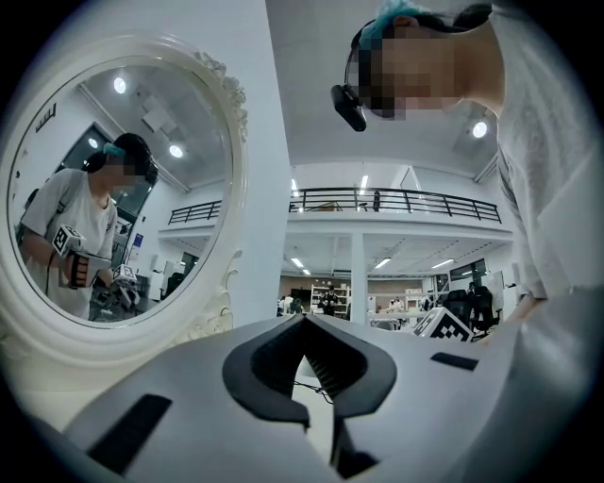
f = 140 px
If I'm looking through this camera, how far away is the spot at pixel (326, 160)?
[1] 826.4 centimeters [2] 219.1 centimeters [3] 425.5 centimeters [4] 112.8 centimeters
3
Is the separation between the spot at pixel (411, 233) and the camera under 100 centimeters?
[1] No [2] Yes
1
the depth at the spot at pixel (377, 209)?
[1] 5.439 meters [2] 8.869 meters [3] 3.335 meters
3
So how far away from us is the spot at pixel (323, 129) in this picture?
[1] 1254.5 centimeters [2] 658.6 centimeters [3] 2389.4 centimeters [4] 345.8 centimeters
4
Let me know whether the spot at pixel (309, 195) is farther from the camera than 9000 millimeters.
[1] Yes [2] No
2
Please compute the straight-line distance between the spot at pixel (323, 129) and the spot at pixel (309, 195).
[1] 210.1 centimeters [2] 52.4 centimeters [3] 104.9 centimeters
1
